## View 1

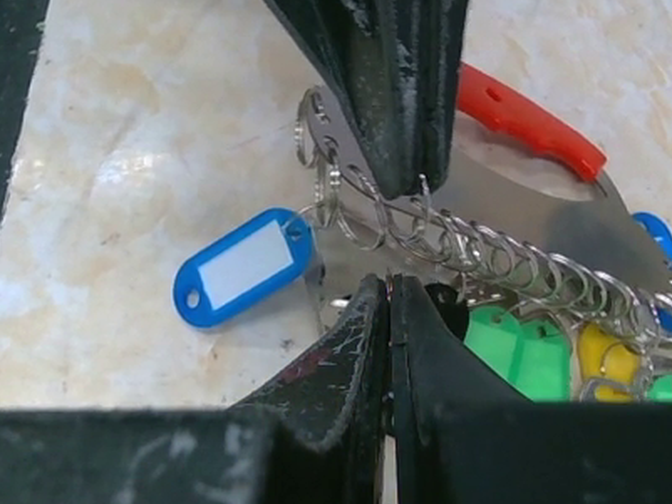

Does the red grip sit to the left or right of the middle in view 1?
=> Right.
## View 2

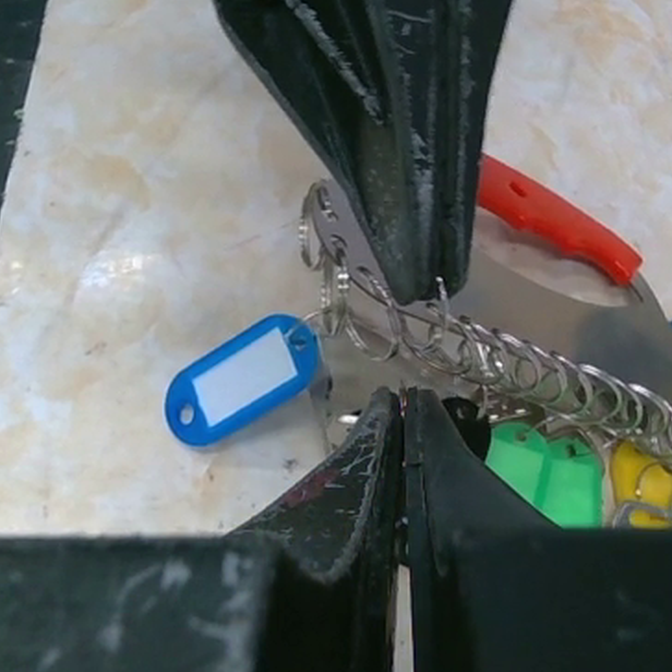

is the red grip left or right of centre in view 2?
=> Right.
